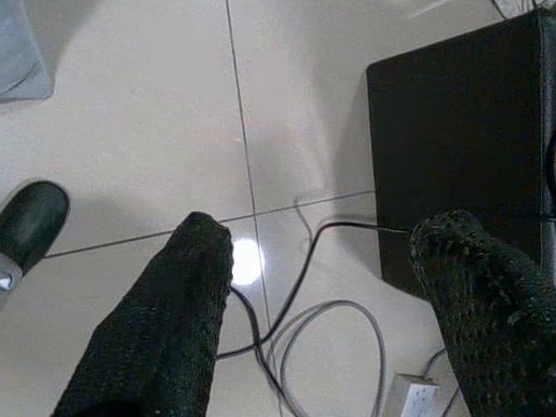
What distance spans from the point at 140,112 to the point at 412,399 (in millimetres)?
716

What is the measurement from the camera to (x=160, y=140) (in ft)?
2.12

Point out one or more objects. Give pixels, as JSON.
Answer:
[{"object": "black box", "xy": [460, 153]}]

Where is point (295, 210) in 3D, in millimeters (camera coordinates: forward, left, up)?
(745, -29, -3)

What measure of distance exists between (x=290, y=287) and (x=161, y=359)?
2.306 ft

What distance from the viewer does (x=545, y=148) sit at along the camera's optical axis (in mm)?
491

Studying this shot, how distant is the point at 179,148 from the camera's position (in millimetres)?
660

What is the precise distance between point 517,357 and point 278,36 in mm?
708

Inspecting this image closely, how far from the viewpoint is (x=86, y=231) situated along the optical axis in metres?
0.62

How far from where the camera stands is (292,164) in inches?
28.99

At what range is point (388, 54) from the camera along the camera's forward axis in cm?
79.4

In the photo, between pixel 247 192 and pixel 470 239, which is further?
pixel 247 192

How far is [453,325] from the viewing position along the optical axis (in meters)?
0.08

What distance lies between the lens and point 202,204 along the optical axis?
2.239 feet

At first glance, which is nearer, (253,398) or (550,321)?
(550,321)

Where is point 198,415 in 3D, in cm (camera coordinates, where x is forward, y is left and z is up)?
(7.1, 1.3, -3.4)

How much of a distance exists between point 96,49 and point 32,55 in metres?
0.11

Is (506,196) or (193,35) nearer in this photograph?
(506,196)
